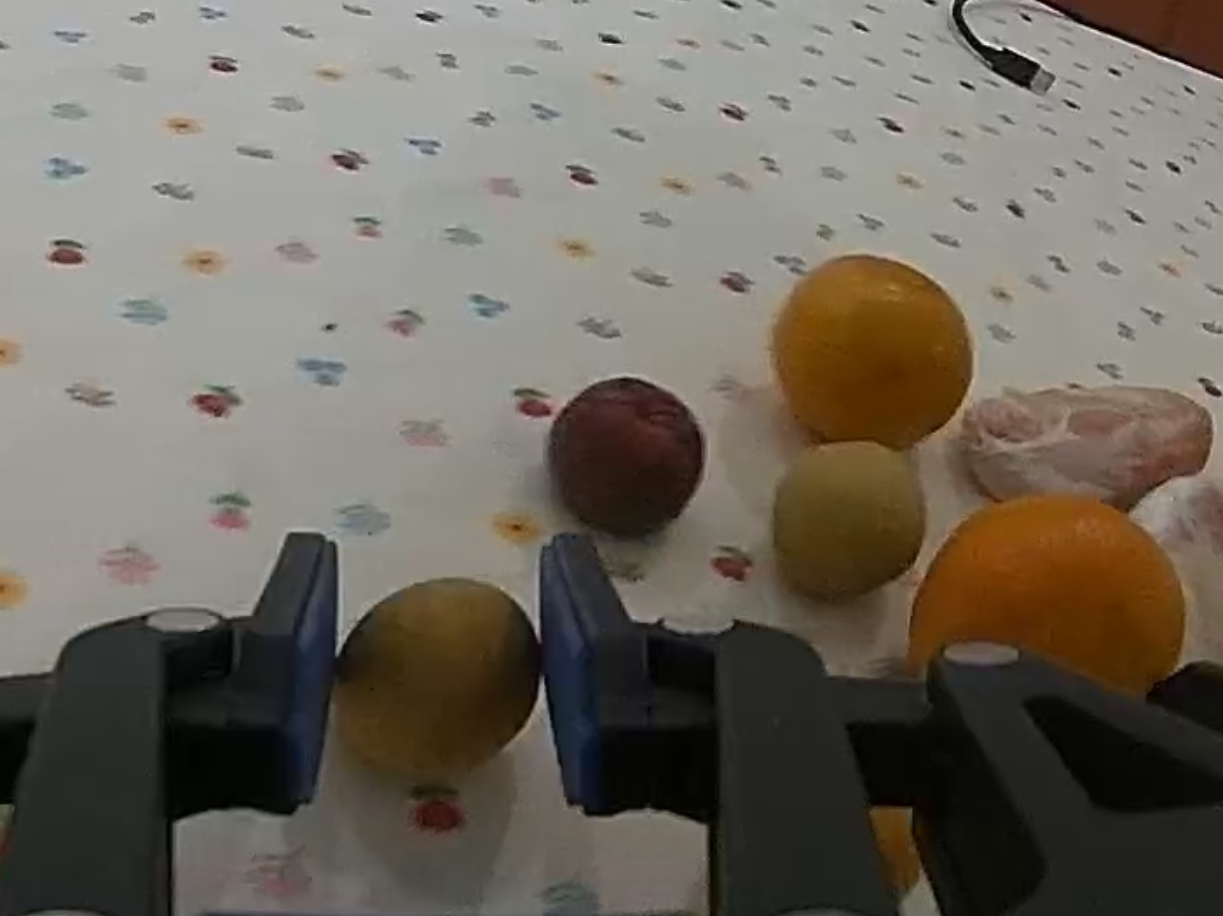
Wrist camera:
Query: Width across the dark red fruit at pixel (618, 445), please. (in cm)
Result: 2.5 centimeters.
Query: Given the small yellow-green round fruit at pixel (435, 681) and the dark red fruit at pixel (618, 445), return the one closer to the camera.
Result: The small yellow-green round fruit.
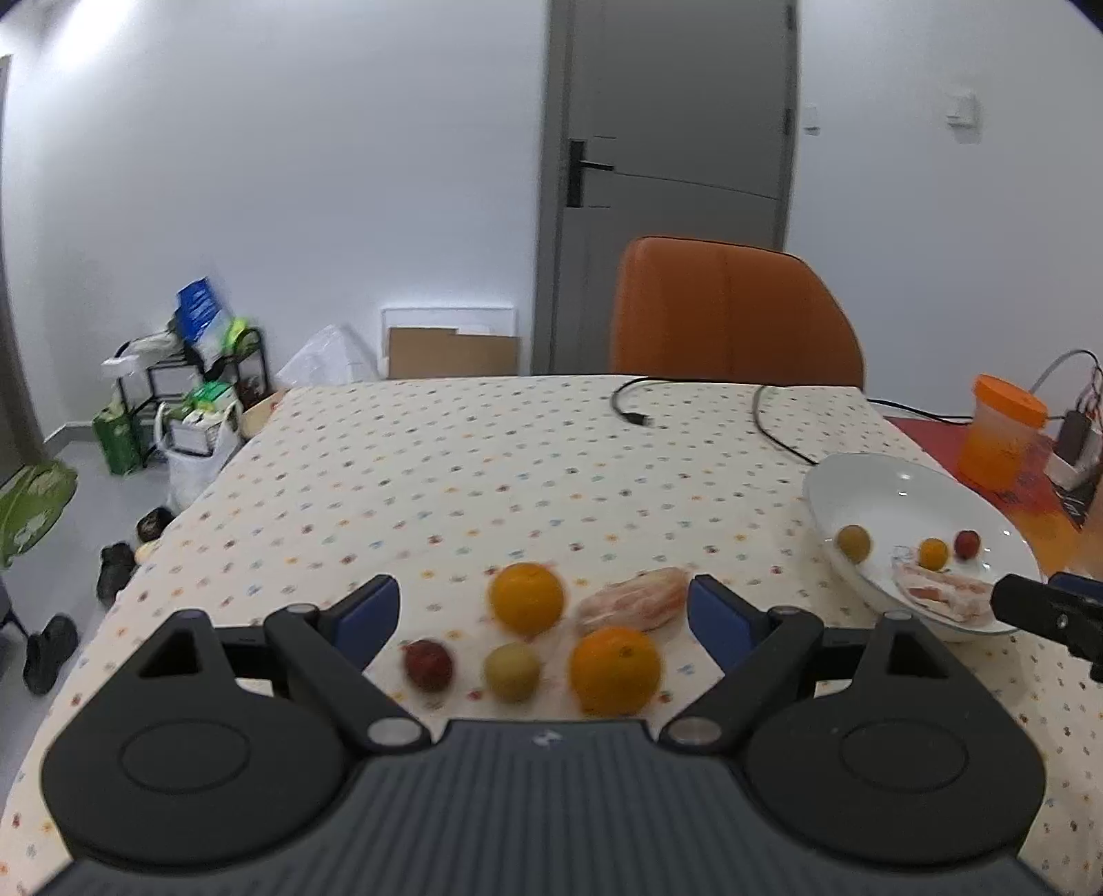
Query: Width across the small yellow-green round fruit at pixel (511, 670), please. (in cm)
Result: 2.5 centimeters.
